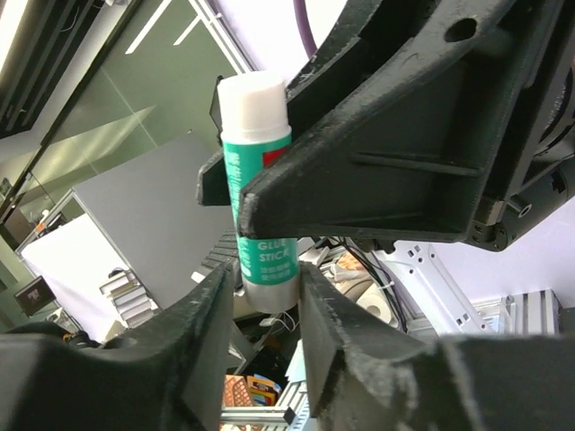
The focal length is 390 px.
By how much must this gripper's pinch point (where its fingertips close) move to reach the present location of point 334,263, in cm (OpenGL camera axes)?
(14.8, -12.4, -102.3)

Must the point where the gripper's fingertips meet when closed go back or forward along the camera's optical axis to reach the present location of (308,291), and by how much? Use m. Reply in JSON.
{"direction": "back", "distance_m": 0.039}

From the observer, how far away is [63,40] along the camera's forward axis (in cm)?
278.7

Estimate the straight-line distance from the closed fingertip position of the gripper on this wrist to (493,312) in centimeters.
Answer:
79.3

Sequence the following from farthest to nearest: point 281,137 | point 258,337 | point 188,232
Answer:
point 258,337 > point 188,232 > point 281,137

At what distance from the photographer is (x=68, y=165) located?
3854 millimetres

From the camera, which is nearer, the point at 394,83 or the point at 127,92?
the point at 394,83

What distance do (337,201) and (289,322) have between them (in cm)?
263.5

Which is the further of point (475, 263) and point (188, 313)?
point (475, 263)

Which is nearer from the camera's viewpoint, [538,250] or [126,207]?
[538,250]

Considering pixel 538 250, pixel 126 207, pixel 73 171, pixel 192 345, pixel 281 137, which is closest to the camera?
pixel 192 345

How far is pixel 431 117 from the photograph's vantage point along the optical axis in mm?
125

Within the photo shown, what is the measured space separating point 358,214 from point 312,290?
2.9 cm

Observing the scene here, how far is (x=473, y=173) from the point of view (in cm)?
12.7

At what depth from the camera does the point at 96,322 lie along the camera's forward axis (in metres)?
2.36

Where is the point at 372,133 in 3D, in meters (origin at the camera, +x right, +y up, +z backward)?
(0.024, 0.024, -0.114)

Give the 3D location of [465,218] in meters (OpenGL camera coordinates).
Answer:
(0.059, -0.001, -0.131)

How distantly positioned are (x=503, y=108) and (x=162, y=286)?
2.19 m

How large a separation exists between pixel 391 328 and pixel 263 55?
0.79 meters

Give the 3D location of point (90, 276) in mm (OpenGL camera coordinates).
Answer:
(-1216, -374, -2317)

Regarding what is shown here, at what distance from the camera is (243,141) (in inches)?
4.04

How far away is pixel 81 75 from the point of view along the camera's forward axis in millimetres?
3112

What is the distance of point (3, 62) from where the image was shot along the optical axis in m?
2.55

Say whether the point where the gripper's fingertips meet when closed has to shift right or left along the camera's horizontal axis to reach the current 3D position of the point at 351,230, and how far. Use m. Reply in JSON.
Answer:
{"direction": "right", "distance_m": 0.028}

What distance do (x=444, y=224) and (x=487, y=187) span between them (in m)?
0.02

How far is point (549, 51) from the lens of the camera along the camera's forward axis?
0.12 metres
